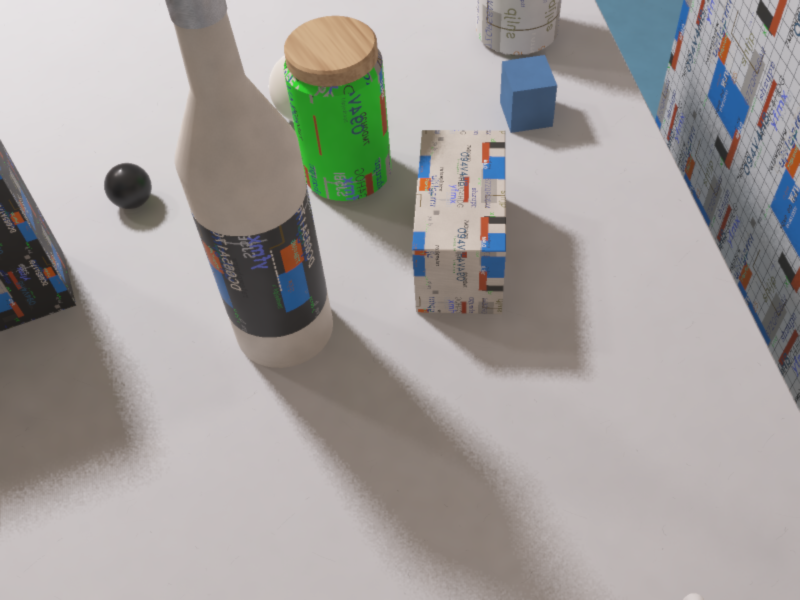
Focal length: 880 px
What's the camera depth reading for the ball seen at column 127, row 185?
Answer: roughly 0.738 metres
Distance of the jar seen at column 339, row 106 from the lens?
Answer: roughly 0.670 metres
So how far away from us is the box seen at column 460, row 222 in this picture?
Answer: roughly 0.637 metres
